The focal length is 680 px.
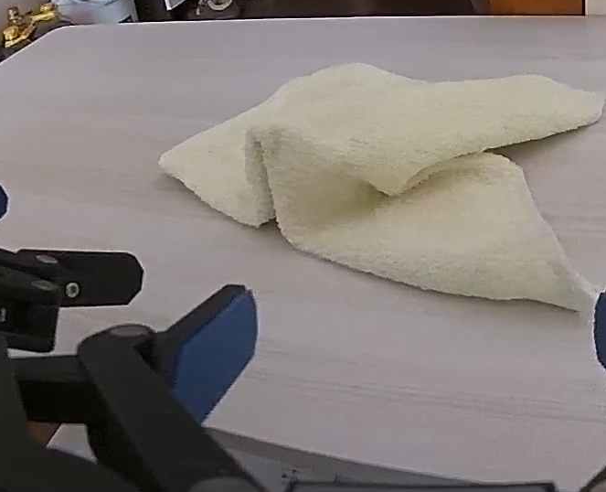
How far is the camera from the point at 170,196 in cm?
36.9

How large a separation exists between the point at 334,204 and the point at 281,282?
0.139 feet

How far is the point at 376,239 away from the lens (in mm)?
298

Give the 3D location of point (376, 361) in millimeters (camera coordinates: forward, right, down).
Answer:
(250, 26, 43)

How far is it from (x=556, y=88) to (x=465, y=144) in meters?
0.09

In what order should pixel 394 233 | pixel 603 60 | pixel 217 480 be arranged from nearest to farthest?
pixel 217 480
pixel 394 233
pixel 603 60

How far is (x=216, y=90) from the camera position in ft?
1.56

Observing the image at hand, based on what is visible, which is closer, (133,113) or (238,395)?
(238,395)

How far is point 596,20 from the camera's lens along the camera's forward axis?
44.5 cm

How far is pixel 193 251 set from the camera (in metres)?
0.33

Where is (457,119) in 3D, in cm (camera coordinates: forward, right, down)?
(31.3, 7.3, -6.0)

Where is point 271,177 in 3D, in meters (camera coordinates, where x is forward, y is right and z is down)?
(0.295, -0.014, -0.029)

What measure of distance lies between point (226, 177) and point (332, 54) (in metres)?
0.17

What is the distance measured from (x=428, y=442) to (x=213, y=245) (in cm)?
15.3

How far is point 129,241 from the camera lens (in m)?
0.34

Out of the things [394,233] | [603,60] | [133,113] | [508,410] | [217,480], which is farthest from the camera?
[133,113]

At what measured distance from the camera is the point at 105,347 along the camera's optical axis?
0.316ft

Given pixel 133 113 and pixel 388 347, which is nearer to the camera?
pixel 388 347

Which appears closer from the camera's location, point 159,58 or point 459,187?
point 459,187

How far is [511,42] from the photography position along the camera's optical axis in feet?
1.46

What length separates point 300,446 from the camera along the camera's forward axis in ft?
0.75

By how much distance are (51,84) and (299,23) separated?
22.3 cm

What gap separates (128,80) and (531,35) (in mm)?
314
